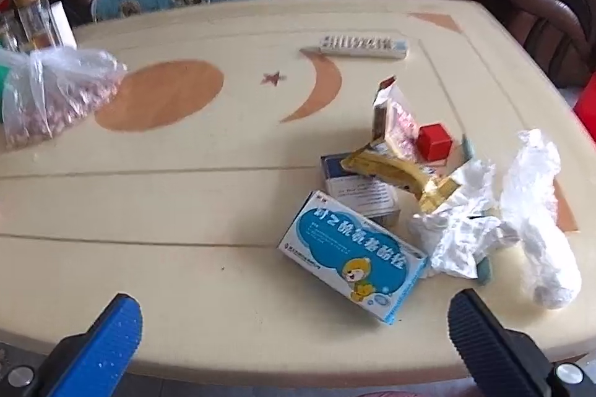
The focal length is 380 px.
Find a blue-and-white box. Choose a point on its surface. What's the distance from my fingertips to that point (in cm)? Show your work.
Where the fingertips would meet: at (297, 290), depth ≈ 13.1 cm
Blue-and-white box: at (354, 255), depth ≈ 29.9 cm
Ahead = object depth - fingertip depth = 29.9 - 13.1 = 16.8 cm
Right of the fingertips ≈ 4.5 cm
Down from the fingertips ≈ 1.6 cm
Straight-line distance = sqrt(ahead^2 + right^2 + down^2) = sqrt(16.8^2 + 4.5^2 + 1.6^2) = 17.5 cm
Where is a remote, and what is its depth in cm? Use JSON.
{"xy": [333, 45], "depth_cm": 57.4}
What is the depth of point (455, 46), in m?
0.61
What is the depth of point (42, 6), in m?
0.55
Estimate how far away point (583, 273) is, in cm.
29.8
